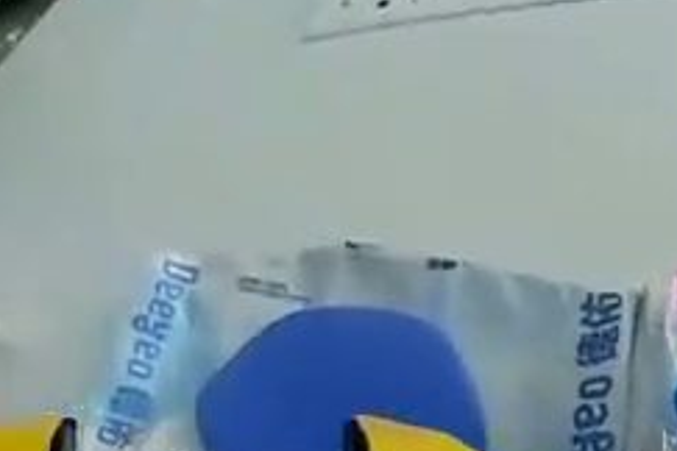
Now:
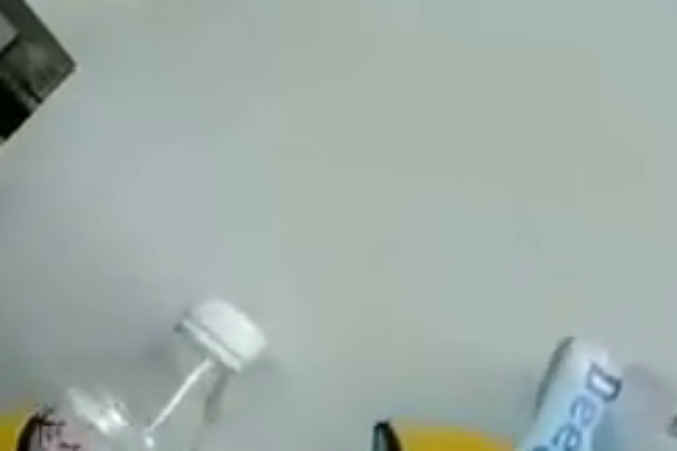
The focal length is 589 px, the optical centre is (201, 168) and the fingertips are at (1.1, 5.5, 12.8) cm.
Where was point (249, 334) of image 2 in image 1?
out of view
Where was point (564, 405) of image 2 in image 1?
[150, 287]
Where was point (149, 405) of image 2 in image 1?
out of view
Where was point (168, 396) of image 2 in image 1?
out of view
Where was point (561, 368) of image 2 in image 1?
[150, 269]
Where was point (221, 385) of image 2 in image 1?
out of view
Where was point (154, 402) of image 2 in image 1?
out of view
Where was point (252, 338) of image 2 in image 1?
out of view
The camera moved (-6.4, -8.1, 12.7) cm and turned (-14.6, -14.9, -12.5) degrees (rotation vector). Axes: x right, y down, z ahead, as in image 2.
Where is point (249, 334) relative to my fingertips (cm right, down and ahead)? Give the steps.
Match in image 1: out of view, so can't triangulate
Estimated depth ≈ 21.0 cm
Right of the camera ≈ 1.7 cm
Down from the camera ≈ 6.1 cm
Offset = (right, down, depth) - fingertips = (1.7, 6.1, 21.0) - (1.1, 5.5, 12.8) = (0.6, 0.6, 8.2) cm
Between the fingers? no
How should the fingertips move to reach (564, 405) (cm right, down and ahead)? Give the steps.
Match in image 1: (150, 287)
Lens distortion: too large to triangulate
Estimated depth ≈ 13.8 cm
Right of the camera ≈ 10.6 cm
Down from the camera ≈ 6.9 cm
Offset = (right, down, depth) - fingertips = (10.6, 6.9, 13.8) - (1.1, 5.5, 12.8) = (9.5, 1.4, 1.0) cm
Between the fingers? no
